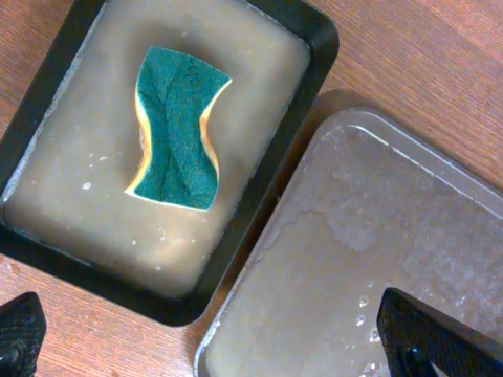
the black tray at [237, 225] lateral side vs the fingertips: Right.
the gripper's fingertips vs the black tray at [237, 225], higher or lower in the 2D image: Lower.
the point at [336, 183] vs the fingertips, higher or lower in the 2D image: Higher.
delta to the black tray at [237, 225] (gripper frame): Right 0.021 m, down 0.083 m, forward 0.176 m.
